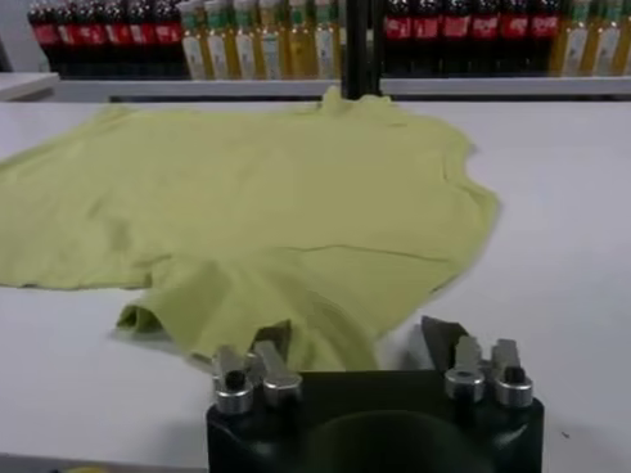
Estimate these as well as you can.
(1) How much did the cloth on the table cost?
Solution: Can't tell from the photo.
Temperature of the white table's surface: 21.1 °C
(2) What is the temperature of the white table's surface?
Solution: The white table's surface is at 21.1 °C.
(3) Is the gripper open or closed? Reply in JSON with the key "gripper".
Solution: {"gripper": "open"}
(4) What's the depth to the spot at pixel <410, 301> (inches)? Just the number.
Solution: 10.3
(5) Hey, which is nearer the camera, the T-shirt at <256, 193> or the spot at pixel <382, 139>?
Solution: T-shirt at <256, 193>
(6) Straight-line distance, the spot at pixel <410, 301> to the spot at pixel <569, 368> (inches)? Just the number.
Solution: 3.7
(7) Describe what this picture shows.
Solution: A gripper is held over a yellow-green piece of cloth spread on a white table, with rows of bottles on a shelf behind it.
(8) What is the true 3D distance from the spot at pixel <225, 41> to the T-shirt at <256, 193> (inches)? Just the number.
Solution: 35.6
